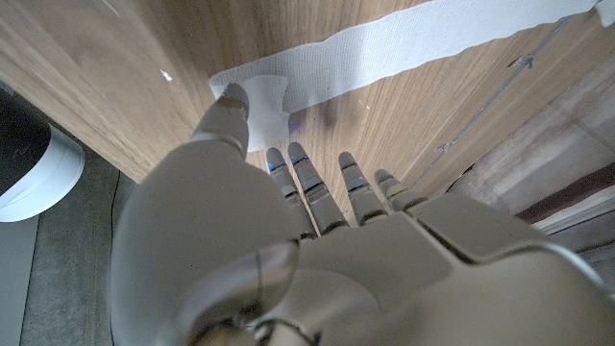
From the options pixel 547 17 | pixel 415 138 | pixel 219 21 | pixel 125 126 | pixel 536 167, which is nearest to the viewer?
pixel 219 21

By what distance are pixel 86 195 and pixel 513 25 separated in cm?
150.3

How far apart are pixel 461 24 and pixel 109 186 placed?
1424mm

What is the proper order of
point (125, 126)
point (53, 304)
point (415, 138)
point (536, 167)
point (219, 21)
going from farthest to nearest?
point (53, 304) → point (536, 167) → point (415, 138) → point (125, 126) → point (219, 21)

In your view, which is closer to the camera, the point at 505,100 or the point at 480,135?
the point at 505,100

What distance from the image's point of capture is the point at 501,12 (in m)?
0.190

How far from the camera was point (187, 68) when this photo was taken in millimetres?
125

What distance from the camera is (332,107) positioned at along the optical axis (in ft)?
0.658

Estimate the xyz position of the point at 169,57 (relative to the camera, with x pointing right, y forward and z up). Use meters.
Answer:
(-0.073, 0.117, 0.060)

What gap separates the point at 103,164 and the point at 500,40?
1499 mm

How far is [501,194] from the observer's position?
620 mm

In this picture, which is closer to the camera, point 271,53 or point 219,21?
point 219,21

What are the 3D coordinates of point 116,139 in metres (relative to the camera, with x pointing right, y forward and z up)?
(-0.123, 0.142, 0.023)

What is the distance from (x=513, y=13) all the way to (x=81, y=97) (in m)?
0.339

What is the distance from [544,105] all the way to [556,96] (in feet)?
0.070

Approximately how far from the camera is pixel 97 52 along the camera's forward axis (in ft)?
0.338

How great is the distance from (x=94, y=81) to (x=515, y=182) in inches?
32.44

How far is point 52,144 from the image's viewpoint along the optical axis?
1.125 feet

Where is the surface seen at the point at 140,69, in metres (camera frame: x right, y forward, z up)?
(-0.088, 0.116, 0.054)

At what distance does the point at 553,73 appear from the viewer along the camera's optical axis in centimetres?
34.6

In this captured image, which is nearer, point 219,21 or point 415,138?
point 219,21

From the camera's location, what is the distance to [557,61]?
1.054 ft

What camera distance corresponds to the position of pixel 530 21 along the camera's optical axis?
217 mm
